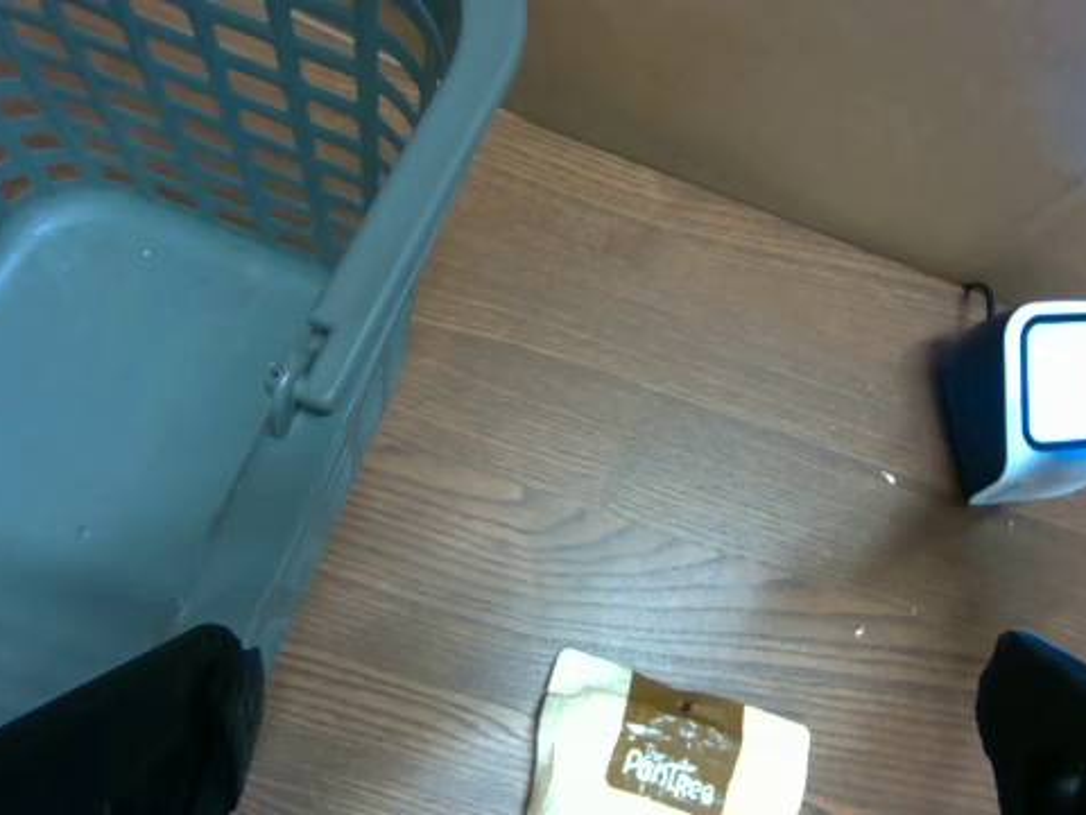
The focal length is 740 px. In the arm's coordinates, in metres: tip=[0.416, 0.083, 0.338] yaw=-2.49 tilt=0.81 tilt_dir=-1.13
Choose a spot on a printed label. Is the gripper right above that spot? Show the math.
Printed label: at (677, 745)
Going straight down, the gripper lands at: (469, 661)
Gap right in the picture ≈ 0.115 m
Gap up in the picture ≈ -0.042 m
Picture right, in the arm's axes = (cos(yaw), sin(yaw)) = (cos(-2.49), sin(-2.49)) = (-0.795, -0.606)
Picture up, in the arm's axes = (-sin(yaw), cos(yaw)) = (0.606, -0.795)
Move = gap right × picture right + gap up × picture up = 0.115 × (-0.795, -0.606) + (-0.042) × (0.606, -0.795) = (-0.117, -0.036) m
Target = tip + move = (0.416, 0.083) + (-0.117, -0.036) = (0.299, 0.047) m
Length of the move = √((-0.117)² + (-0.036)²) = 0.122 m
Lined up (within 0.02 m)? 0.122 ≥ 0.02, so no
